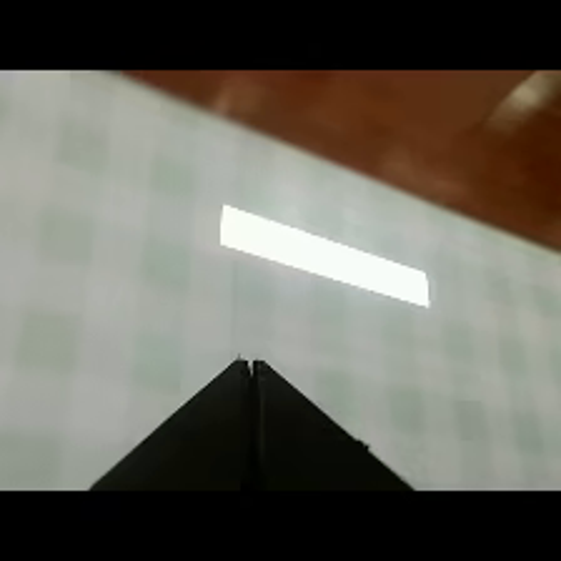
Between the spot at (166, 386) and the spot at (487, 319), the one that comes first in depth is the spot at (166, 386).
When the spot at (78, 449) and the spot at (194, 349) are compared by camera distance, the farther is the spot at (194, 349).
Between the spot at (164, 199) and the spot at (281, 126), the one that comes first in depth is the spot at (164, 199).
